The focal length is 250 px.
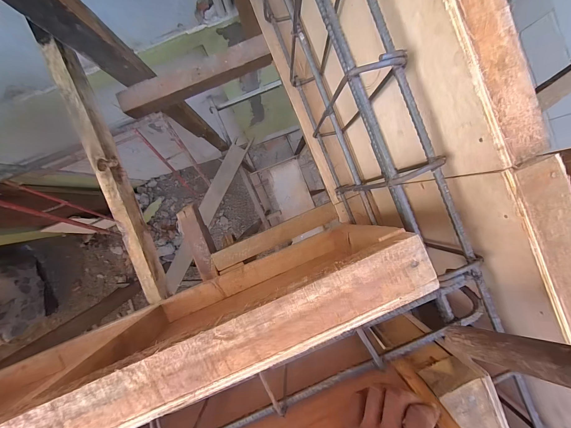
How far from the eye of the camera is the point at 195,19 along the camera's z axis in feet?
3.068

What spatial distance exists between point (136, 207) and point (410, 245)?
0.638m

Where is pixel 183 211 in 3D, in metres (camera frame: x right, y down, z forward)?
(-0.275, -0.006, 0.672)

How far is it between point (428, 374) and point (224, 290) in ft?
1.549

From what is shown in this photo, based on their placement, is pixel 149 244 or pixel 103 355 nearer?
pixel 103 355

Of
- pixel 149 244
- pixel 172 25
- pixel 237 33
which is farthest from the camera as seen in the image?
pixel 237 33

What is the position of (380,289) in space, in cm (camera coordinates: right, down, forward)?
(10.6, 8.4, 27.5)

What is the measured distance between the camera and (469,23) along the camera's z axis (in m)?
0.264

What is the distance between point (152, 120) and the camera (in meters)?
1.613

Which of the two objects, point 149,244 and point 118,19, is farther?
point 118,19

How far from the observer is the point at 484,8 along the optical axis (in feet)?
0.869

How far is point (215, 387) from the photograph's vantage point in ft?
0.906

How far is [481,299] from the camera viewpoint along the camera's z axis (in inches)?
13.90

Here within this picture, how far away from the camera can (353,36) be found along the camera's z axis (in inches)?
17.80

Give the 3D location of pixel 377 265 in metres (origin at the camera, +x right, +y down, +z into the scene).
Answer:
(0.101, 0.057, 0.274)

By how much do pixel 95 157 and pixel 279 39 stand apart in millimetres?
532

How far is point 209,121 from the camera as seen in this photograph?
164.3 centimetres

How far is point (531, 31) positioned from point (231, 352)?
2346 millimetres

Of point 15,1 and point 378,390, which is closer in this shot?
point 378,390

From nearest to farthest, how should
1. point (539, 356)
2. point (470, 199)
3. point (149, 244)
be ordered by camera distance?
point (539, 356) < point (470, 199) < point (149, 244)

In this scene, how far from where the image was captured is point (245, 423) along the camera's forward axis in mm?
341

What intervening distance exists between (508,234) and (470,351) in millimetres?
150

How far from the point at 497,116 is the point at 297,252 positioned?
1.546ft
